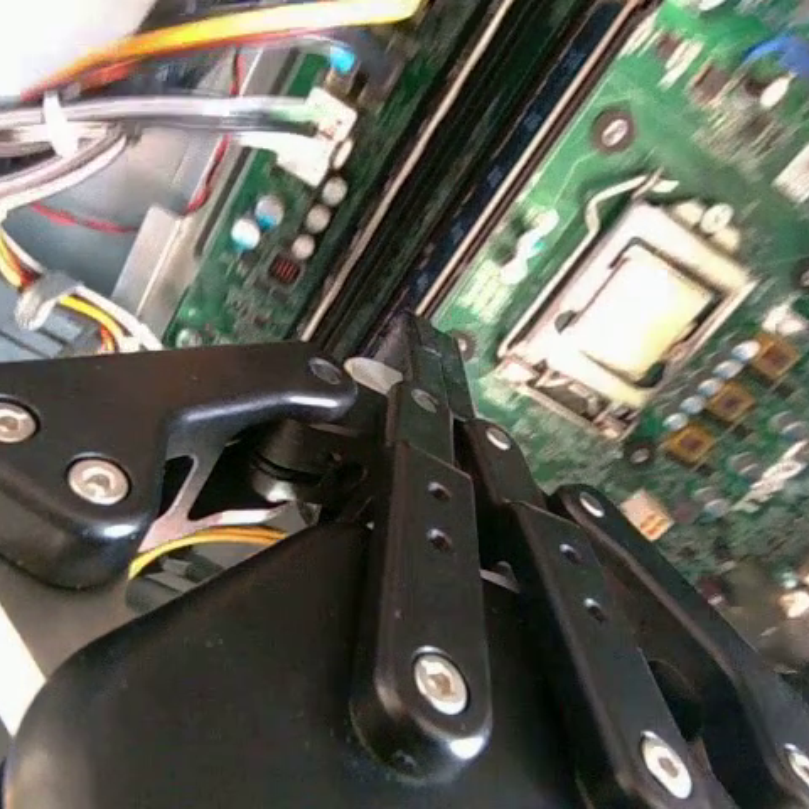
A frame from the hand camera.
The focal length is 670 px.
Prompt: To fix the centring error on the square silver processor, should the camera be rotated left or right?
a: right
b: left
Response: a

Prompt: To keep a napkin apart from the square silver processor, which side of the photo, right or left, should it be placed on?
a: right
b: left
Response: b

